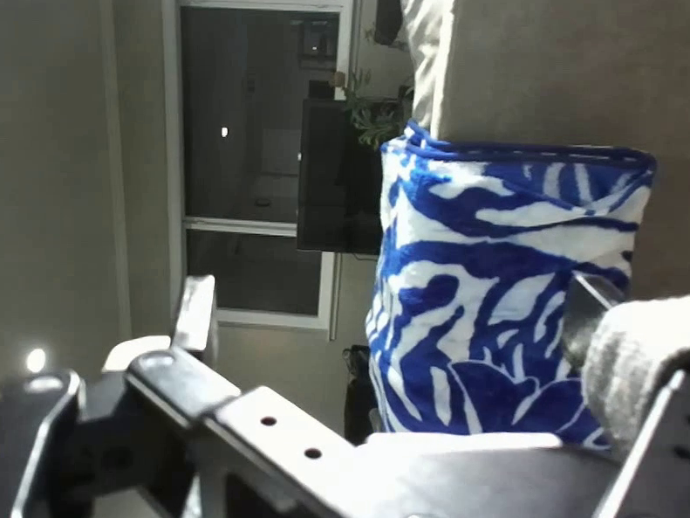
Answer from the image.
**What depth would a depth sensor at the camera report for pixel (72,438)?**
10.0 cm

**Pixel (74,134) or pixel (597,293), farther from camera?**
Pixel (74,134)

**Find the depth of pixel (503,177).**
105.5 cm

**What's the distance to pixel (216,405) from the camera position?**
9.6 cm

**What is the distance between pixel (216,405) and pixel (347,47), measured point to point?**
397.7 cm

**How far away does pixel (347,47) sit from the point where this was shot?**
385.5 cm

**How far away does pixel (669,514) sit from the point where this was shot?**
7.8 cm

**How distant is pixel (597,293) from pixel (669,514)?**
8.3 cm

